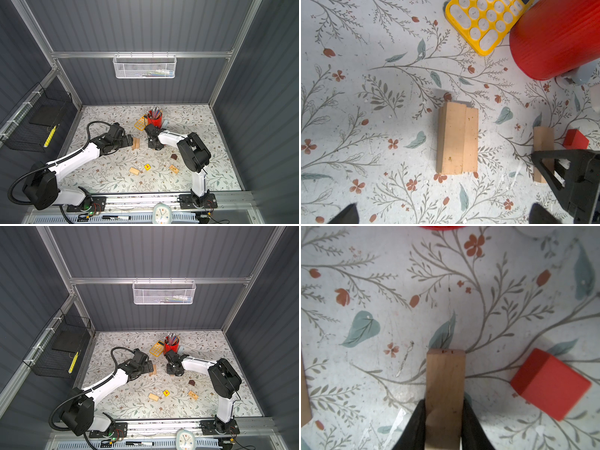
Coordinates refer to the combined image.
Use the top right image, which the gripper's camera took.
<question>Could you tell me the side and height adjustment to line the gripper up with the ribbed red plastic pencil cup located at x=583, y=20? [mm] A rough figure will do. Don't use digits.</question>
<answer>Right one hundred forty-seven millimetres, then up ninety millimetres</answer>
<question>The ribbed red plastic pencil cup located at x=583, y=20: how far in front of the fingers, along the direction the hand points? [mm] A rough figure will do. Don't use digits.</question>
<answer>One hundred thirty-seven millimetres</answer>
